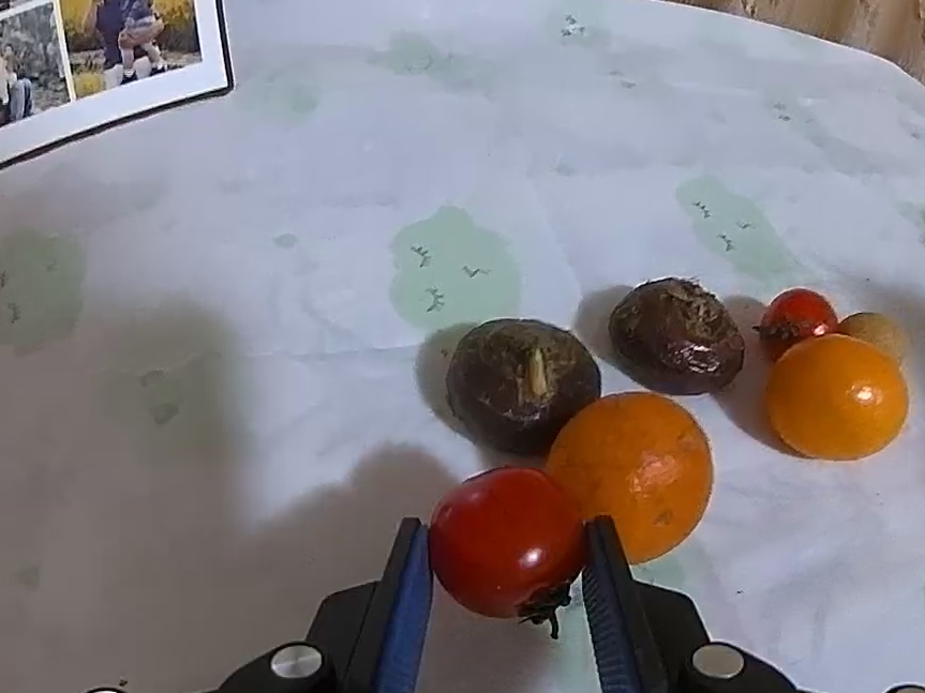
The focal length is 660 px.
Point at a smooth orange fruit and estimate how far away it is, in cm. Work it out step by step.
Position in the image: (635, 462)
Edge pixels: (581, 410), (696, 525)
Size in pixels = √((696 − 581)² + (525 − 410)²) = 163 px
True size ≈ 3.6 cm
Depth = focal length × true size / size in pixels = 660 × 3.6 / 163 = 14.6 cm
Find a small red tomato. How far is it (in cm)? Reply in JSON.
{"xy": [795, 316], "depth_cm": 19.5}
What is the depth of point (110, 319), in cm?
18.1
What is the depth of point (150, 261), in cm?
20.1
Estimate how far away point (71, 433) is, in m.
0.152
